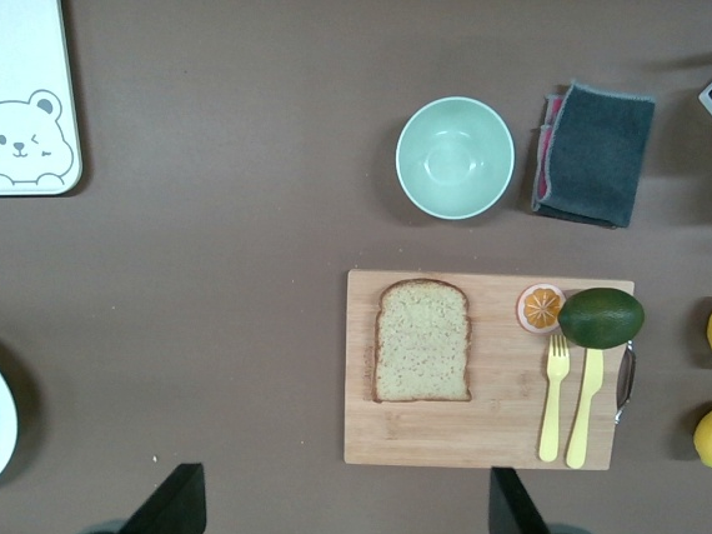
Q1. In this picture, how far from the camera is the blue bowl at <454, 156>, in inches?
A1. About 20.7 in from the camera.

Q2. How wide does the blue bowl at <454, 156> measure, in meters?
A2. 0.119 m wide.

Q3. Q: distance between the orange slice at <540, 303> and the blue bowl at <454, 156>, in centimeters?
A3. The distance is about 19.0 cm.

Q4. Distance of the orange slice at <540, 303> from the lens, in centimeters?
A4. Close to 55.0 cm.

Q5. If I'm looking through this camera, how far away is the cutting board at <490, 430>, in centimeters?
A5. 58.4 cm.

